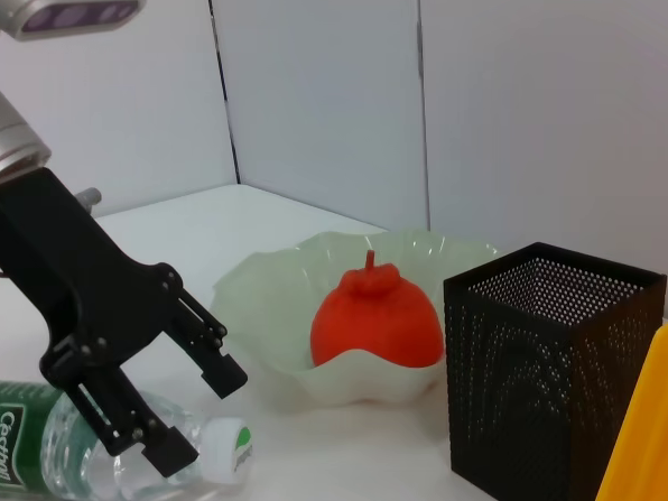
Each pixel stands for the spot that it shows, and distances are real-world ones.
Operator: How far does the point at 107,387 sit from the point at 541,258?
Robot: ~8.8 inches
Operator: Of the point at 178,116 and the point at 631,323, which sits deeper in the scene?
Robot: The point at 178,116
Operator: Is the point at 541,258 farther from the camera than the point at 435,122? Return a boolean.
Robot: False
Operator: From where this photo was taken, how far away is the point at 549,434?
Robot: ~11.8 inches
